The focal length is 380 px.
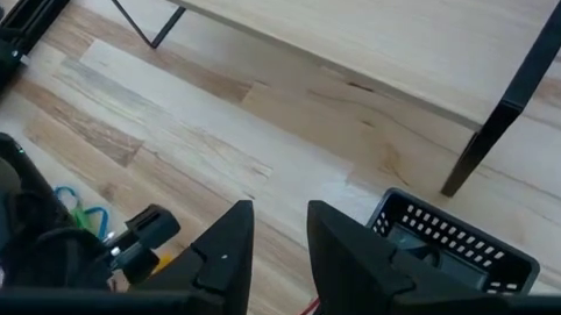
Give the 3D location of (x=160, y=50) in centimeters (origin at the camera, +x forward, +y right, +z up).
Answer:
(49.4, -16.3, 14.5)

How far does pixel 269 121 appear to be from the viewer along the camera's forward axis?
1.389ft

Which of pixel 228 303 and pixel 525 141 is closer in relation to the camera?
pixel 228 303

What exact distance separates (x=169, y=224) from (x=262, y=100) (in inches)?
7.59

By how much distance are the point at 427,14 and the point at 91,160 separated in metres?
0.404

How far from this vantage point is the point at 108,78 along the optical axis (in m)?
0.497

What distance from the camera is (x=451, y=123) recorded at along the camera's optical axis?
38.1cm

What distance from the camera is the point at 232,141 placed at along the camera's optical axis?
425 millimetres

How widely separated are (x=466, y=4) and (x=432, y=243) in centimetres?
19.5

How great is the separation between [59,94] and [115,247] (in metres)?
0.326

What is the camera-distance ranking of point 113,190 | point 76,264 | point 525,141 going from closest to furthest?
point 76,264, point 525,141, point 113,190

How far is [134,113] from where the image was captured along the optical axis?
468 millimetres

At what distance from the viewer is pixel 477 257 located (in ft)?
1.051

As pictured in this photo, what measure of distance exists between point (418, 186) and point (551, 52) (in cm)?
18.6

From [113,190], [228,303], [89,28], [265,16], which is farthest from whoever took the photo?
[89,28]

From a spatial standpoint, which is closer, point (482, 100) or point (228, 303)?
point (228, 303)

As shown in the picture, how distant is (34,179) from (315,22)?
9.18 inches

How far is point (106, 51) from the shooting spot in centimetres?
51.6

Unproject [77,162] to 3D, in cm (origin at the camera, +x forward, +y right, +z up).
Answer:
(46.2, -26.1, -0.6)

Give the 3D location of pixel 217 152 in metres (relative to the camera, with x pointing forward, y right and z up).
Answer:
(0.424, -0.073, 0.005)

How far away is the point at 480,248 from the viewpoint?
12.08 inches

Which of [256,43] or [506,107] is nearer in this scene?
[506,107]

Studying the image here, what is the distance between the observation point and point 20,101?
0.521 meters
